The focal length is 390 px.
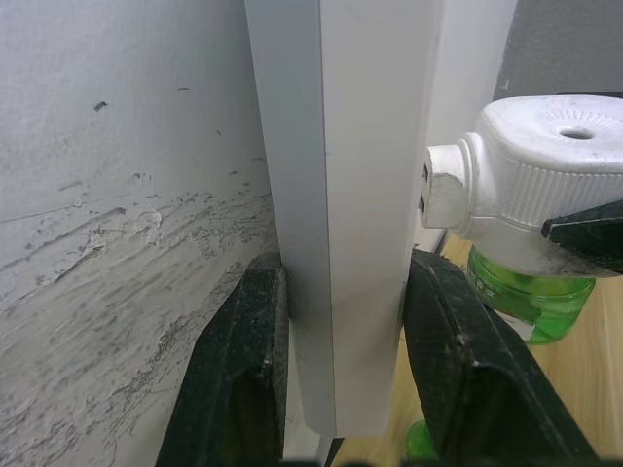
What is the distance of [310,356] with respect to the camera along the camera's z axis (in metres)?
0.101

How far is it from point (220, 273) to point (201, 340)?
0.050 m

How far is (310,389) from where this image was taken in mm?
111

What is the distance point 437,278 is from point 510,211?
44 mm

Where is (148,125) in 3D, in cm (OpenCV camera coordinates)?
(-3.5, -2.2, 8.2)

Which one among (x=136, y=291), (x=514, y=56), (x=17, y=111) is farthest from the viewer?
(x=514, y=56)

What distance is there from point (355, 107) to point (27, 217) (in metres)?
0.061

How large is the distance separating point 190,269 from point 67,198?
3.8 centimetres

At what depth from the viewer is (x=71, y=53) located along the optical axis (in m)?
0.065

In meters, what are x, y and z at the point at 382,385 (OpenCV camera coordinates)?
(0.019, 0.042, 0.105)

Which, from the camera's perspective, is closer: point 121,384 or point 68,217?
point 68,217

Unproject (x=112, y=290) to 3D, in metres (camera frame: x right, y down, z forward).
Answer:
(-0.045, 0.013, 0.086)

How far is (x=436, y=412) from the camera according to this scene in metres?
0.069

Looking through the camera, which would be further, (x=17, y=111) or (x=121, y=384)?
(x=121, y=384)

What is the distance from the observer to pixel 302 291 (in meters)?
0.087

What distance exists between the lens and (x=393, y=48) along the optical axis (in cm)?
6.0

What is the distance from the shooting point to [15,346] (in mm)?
73

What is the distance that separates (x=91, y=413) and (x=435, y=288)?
0.085 meters

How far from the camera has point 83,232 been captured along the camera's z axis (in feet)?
0.252

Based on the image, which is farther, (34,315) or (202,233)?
(202,233)

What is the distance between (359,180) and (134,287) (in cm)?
5.9

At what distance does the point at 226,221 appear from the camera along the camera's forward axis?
0.361 feet

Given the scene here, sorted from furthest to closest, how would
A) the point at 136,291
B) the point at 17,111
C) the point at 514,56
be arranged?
the point at 514,56, the point at 136,291, the point at 17,111
